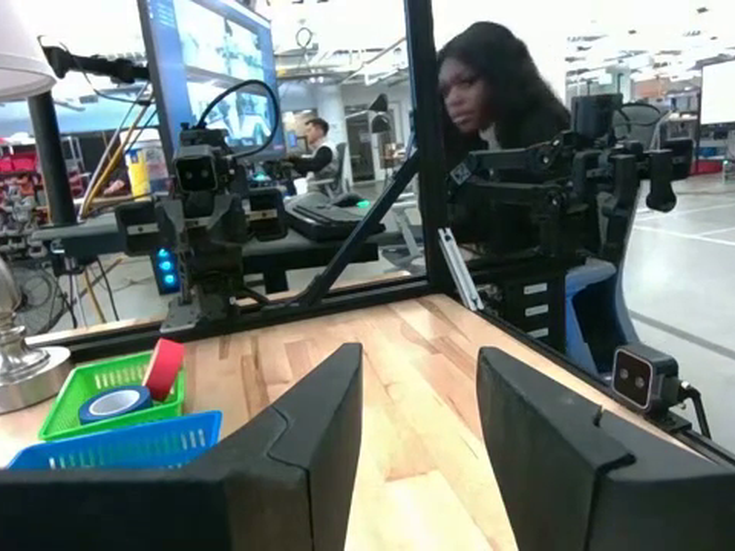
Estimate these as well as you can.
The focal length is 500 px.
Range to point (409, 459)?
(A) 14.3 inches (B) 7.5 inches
(A) 14.3 inches

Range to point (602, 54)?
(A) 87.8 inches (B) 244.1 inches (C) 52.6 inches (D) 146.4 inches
(D) 146.4 inches

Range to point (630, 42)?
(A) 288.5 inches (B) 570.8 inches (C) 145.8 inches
(C) 145.8 inches

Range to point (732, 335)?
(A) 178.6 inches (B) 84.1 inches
(B) 84.1 inches

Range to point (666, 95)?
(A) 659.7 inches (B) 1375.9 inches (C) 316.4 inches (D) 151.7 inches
(D) 151.7 inches

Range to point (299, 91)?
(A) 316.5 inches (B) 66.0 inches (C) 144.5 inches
(C) 144.5 inches

